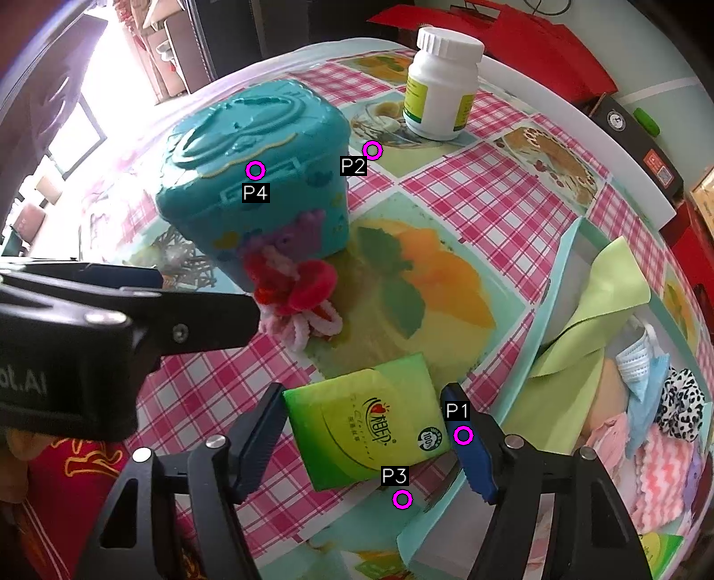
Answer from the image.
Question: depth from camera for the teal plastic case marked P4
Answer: Approximately 7.5cm.

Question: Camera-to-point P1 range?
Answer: Roughly 8.7cm from the viewpoint.

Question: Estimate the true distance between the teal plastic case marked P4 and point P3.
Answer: Around 15.3cm, point to point.

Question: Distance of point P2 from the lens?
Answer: About 19.1cm.

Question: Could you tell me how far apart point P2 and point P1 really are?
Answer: Estimated: 20.5cm.

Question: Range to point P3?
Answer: Estimated at 11.2cm.

